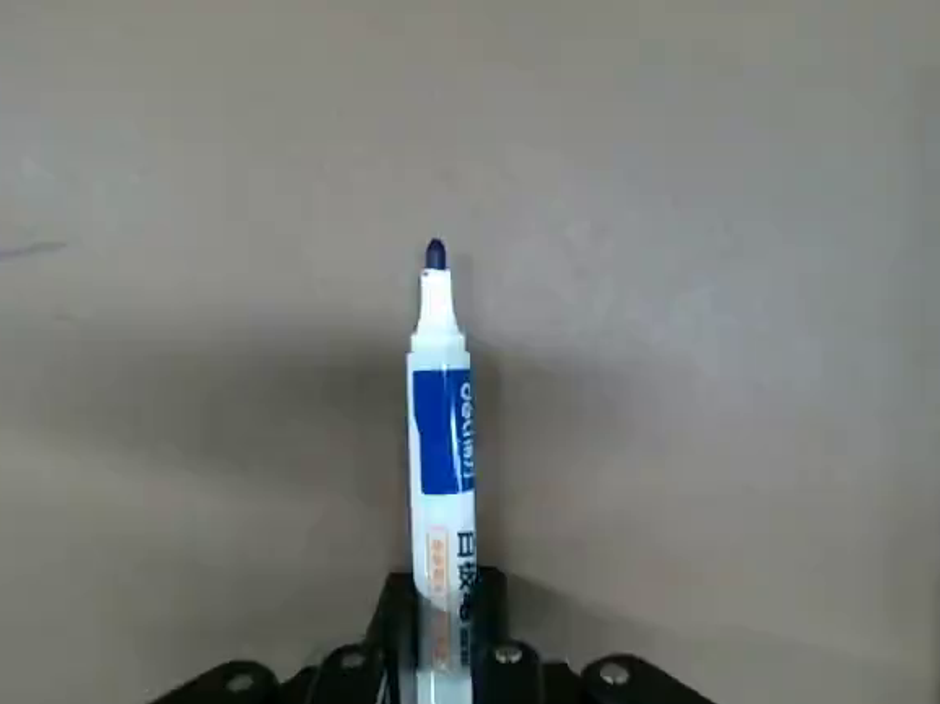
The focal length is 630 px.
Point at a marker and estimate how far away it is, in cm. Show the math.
Position in the image: (441, 402)
Edges: (410, 503), (474, 502)
Size in the image = sqrt((474 - 410)^2 + (503 - 502)^2) = 64 px
Physical size: about 1.4 cm
Depth = focal length * physical size / size in the image = 630 * 1.4 / 64 = 13.8 cm
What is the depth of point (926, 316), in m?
0.149
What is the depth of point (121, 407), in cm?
15.6
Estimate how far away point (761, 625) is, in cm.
15.4
